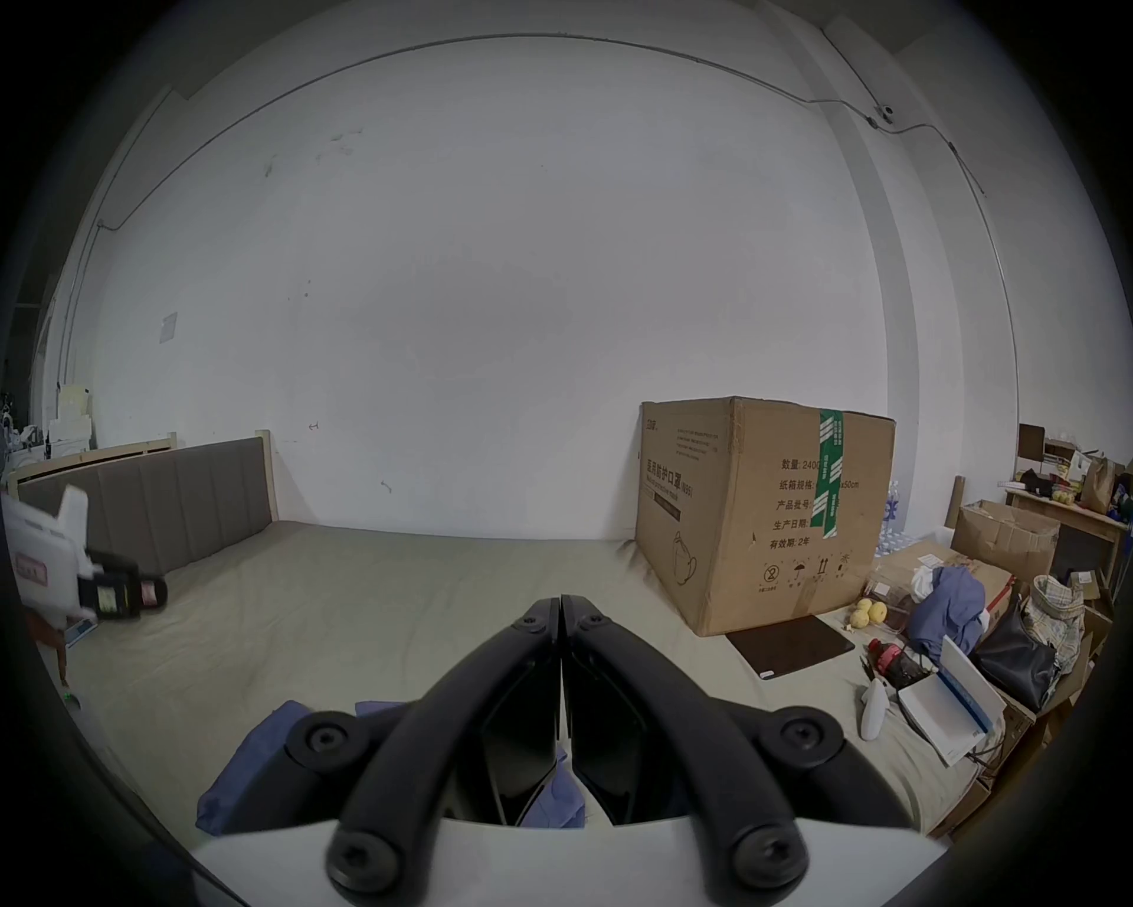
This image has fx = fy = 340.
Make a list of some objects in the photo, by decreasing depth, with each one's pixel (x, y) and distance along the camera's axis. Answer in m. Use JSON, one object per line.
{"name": "large cardboard box", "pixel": [751, 512], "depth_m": 0.570}
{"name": "dark brown flat board", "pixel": [780, 649], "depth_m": 0.518}

